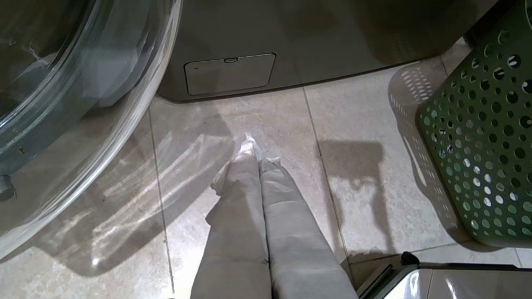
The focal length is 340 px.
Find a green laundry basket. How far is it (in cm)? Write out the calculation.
Position in the image: (490, 119)
Edge pixels: (490, 32), (490, 244)
Size in pixels = 244 - 32 = 212 px
True size ≈ 36.1 cm
Depth = focal length * true size / size in pixels = 340 * 36.1 / 212 = 57.9 cm
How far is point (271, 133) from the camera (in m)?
0.72
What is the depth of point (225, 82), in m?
0.67
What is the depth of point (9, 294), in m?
0.62
